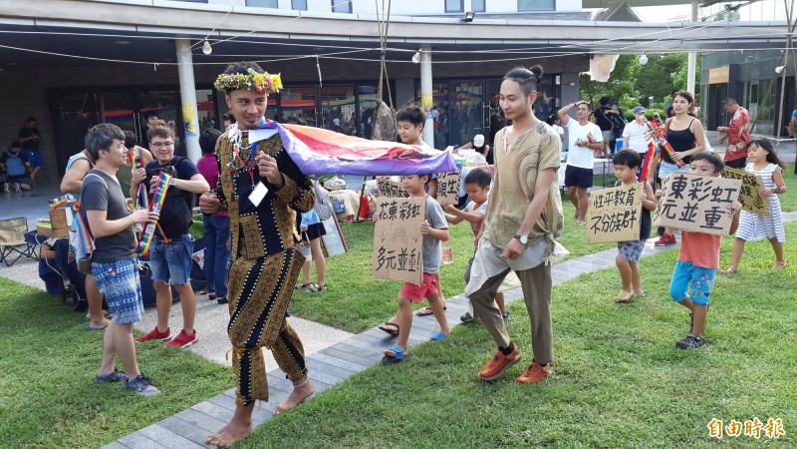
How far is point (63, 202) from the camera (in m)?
5.77
